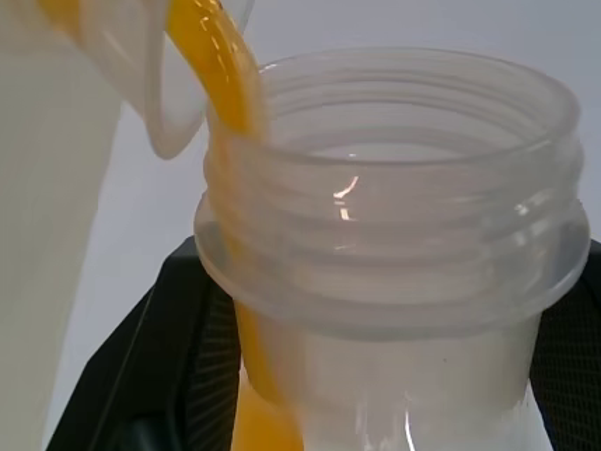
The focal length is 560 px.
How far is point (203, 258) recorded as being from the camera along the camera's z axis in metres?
0.07

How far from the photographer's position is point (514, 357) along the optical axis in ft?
0.26

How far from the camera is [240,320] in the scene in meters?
0.08

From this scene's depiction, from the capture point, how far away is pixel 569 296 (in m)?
0.07

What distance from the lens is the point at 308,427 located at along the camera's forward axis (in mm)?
86
